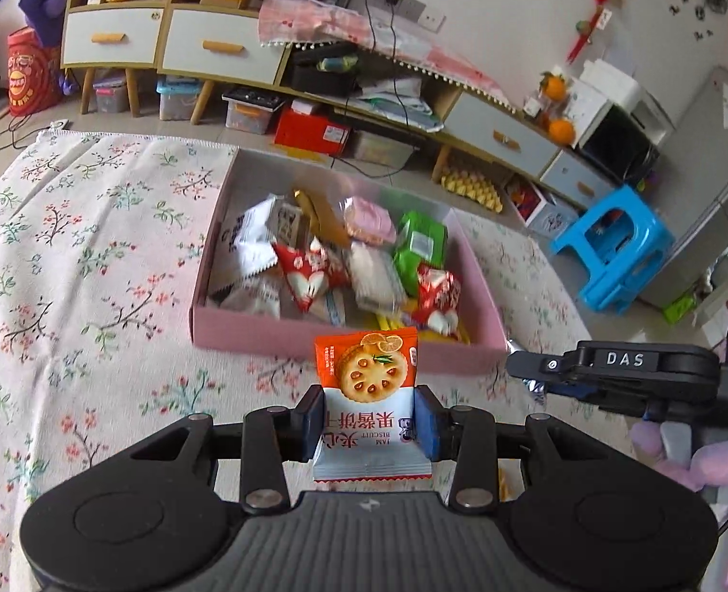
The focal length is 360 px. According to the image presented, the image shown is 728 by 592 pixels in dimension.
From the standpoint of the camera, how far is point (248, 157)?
12.36 inches

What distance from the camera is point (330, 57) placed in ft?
2.715

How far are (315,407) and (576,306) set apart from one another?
4.356ft

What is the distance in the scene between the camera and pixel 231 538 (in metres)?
0.047

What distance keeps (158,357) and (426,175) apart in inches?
47.98

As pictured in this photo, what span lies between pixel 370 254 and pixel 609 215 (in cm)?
153.8

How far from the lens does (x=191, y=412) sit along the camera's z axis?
0.637 feet

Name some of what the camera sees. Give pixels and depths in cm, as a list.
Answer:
- biscuit packet (366, 402): 13.2 cm
- pink box (275, 337): 22.2 cm

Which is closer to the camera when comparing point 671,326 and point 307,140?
point 307,140

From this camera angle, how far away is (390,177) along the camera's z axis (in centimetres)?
114.7

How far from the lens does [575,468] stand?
61 millimetres

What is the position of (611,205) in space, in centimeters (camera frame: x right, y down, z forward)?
(98.5, -37.4, 113.8)

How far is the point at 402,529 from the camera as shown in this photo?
5.1 centimetres

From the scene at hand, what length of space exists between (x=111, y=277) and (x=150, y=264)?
34 millimetres

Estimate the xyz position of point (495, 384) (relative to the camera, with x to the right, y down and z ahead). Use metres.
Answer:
(0.123, 0.082, 0.311)

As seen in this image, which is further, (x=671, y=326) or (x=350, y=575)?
(x=671, y=326)

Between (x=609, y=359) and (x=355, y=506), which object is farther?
(x=609, y=359)

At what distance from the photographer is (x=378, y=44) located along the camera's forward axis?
82.7 centimetres
